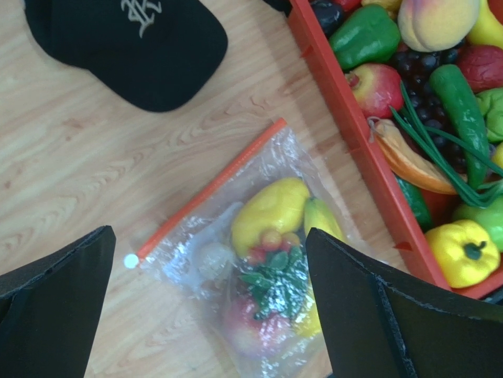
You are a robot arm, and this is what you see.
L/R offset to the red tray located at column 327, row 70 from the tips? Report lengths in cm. Just about 13.3cm right.
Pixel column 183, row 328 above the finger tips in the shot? No.
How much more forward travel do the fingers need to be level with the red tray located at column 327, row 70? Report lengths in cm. Approx. 28.4cm.
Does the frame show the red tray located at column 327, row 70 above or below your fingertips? In the frame, the red tray located at column 327, row 70 is above the fingertips.
